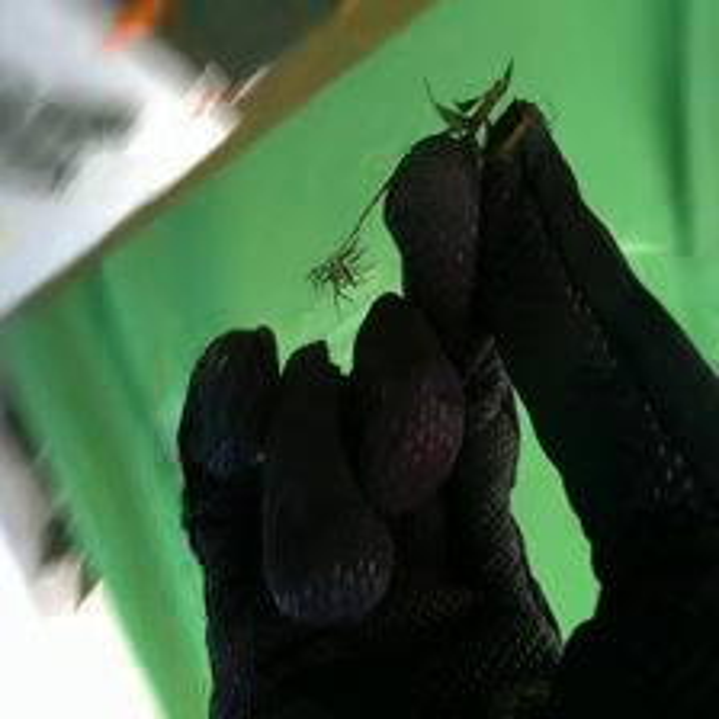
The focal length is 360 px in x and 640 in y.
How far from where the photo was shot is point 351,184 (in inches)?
19.29

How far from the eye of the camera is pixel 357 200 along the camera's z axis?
1.622ft

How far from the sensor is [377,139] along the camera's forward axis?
479mm

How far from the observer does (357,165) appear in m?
0.484

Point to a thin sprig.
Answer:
(470, 117)

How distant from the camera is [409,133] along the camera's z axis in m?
0.480
